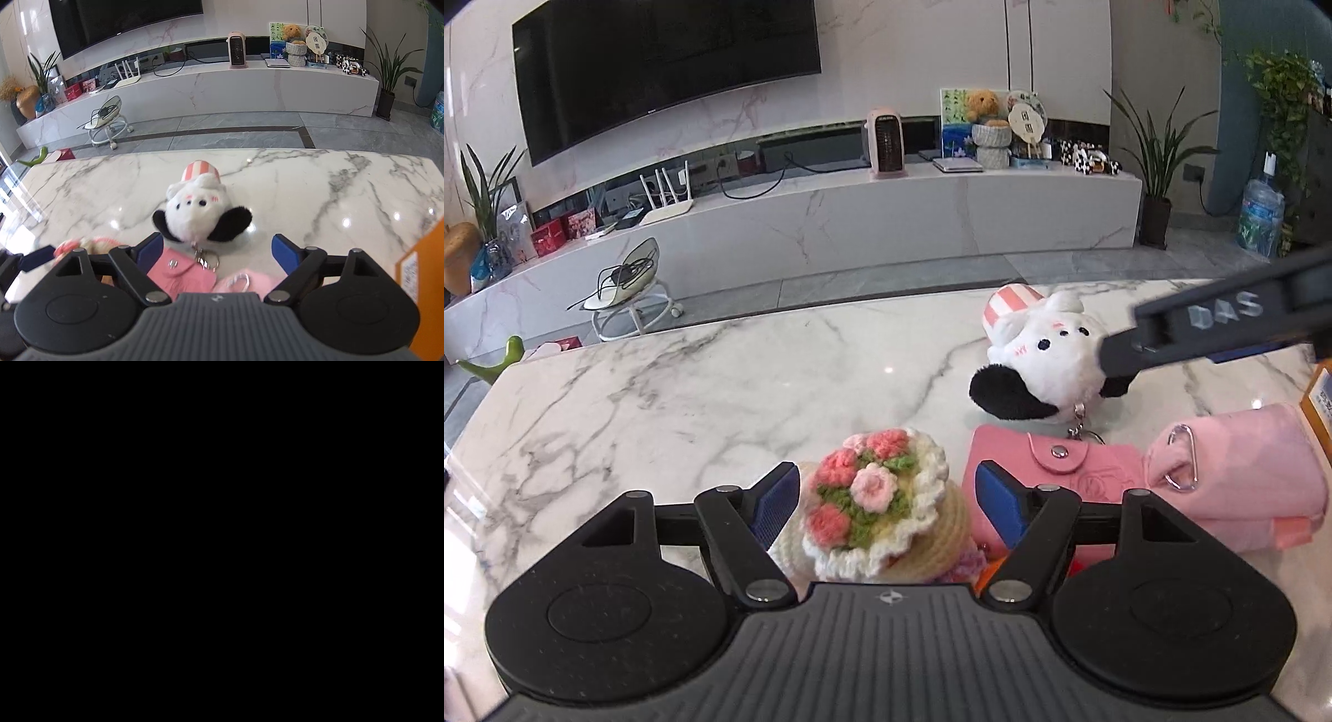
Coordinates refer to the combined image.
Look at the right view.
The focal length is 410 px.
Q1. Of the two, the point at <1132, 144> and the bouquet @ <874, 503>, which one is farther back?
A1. the point at <1132, 144>

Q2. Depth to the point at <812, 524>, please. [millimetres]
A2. roughly 139mm

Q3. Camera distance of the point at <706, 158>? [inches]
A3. roughly 51.0in

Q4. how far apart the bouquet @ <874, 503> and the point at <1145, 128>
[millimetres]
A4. roughly 2007mm

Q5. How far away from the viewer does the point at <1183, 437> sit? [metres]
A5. roughly 0.193m

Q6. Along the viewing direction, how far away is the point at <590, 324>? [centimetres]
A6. roughly 130.2cm

